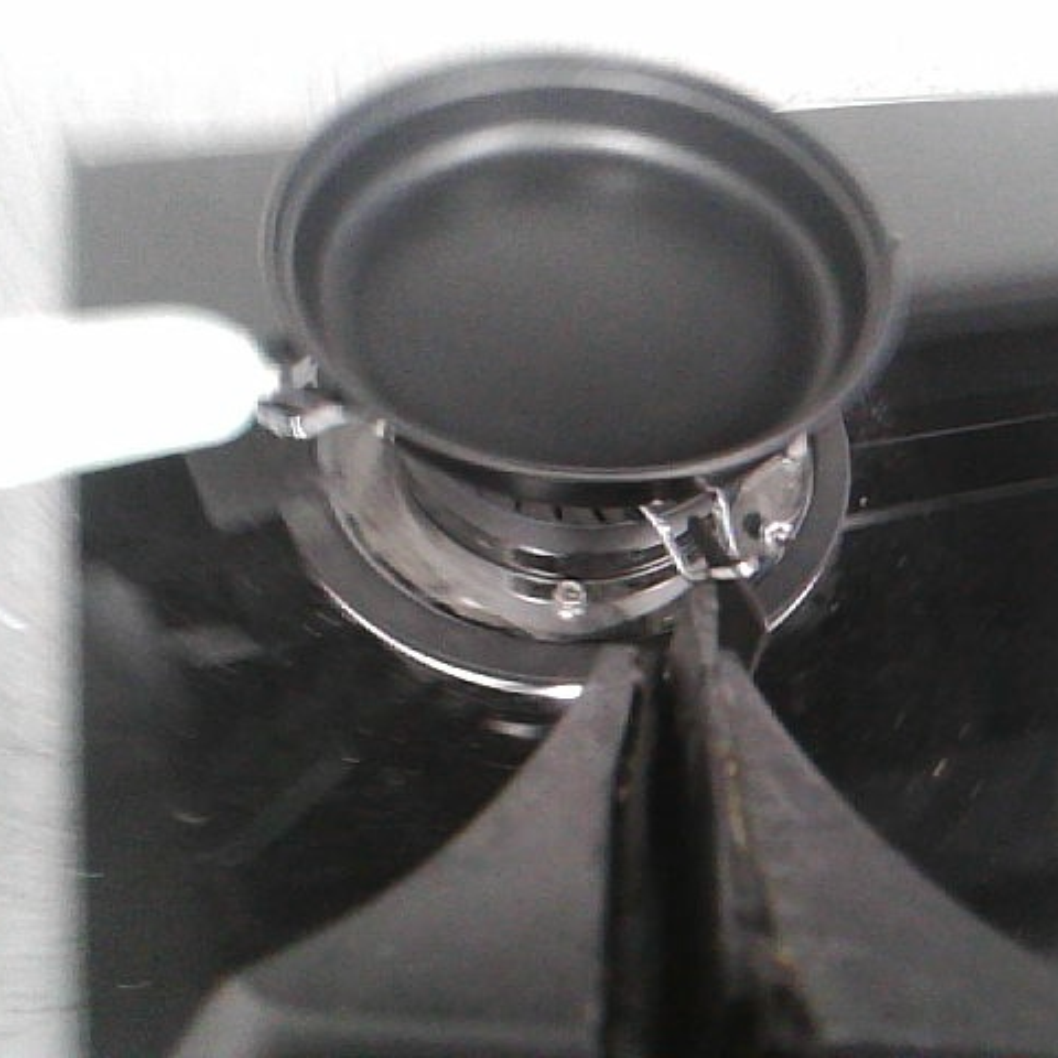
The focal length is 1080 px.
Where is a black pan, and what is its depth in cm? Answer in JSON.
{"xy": [596, 281], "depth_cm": 32.7}
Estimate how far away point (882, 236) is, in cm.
30.7
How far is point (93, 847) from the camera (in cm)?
27.5
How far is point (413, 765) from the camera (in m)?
0.293
